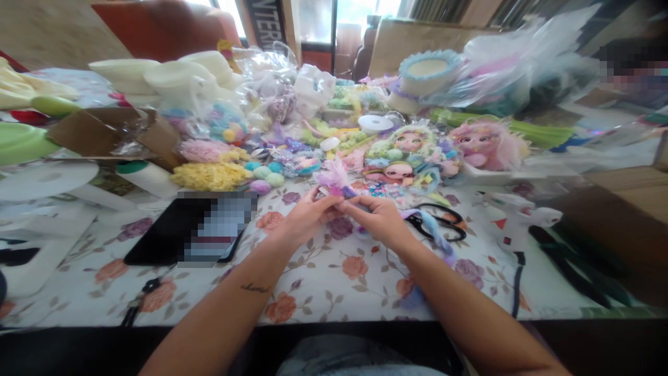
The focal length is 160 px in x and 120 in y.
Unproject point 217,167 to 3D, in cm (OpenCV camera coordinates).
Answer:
(-22.1, -5.2, 30.0)

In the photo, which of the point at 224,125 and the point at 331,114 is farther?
the point at 331,114

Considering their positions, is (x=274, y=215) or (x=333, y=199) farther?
(x=274, y=215)

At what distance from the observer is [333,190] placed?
25.5 centimetres

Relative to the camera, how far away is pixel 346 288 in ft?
0.768

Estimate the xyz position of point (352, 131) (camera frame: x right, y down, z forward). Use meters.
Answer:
(0.039, -0.189, 0.405)

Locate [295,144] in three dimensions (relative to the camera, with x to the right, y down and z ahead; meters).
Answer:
(-0.106, -0.152, 0.413)

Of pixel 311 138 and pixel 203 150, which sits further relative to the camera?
pixel 311 138

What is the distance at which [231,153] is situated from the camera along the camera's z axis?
331mm

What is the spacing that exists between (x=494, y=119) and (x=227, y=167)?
56.8cm

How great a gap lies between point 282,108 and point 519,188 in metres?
0.659

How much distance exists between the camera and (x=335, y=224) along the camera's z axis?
0.304 m

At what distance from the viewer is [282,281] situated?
9.30 inches

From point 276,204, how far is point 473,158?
428 mm

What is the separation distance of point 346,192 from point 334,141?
215 millimetres

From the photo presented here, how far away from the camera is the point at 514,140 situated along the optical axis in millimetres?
307

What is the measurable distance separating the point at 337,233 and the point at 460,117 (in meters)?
0.473

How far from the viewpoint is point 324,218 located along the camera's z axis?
0.273 metres

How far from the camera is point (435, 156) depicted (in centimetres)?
32.9

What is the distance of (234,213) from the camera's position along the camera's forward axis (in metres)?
0.379

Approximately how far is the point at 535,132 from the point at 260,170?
26.21 inches

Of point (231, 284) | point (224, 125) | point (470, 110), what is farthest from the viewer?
point (470, 110)

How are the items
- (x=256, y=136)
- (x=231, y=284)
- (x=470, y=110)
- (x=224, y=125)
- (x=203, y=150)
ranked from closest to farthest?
(x=231, y=284)
(x=203, y=150)
(x=224, y=125)
(x=256, y=136)
(x=470, y=110)
